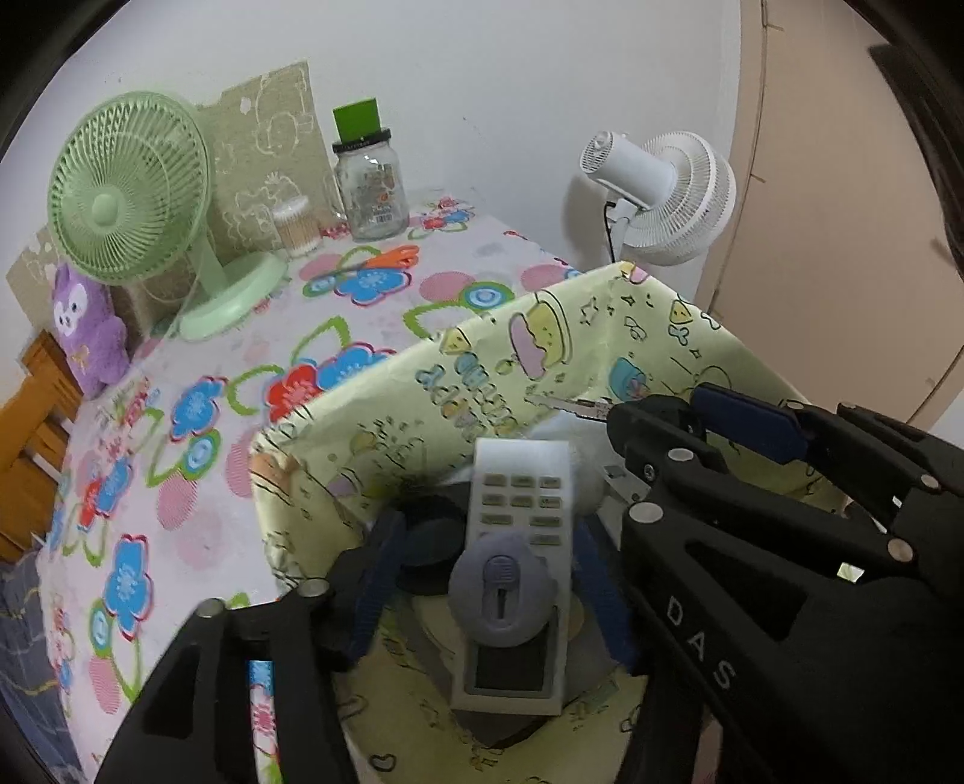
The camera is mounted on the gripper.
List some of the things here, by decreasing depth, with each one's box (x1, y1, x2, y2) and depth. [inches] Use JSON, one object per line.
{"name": "white fan", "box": [580, 131, 736, 266], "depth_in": 19.3}
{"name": "cotton swab container", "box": [272, 195, 322, 259], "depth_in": 15.6}
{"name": "glass mason jar", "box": [333, 128, 409, 242], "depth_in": 13.7}
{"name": "white remote control", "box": [451, 439, 574, 715], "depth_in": 6.1}

